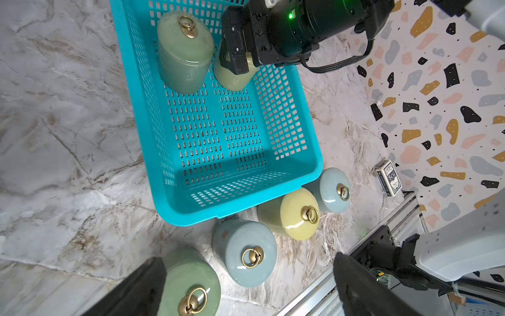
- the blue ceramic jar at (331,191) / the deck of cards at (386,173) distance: 13 in
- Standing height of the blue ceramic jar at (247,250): 4 in
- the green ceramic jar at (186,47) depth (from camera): 10 in
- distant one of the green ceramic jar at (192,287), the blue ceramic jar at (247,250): the blue ceramic jar
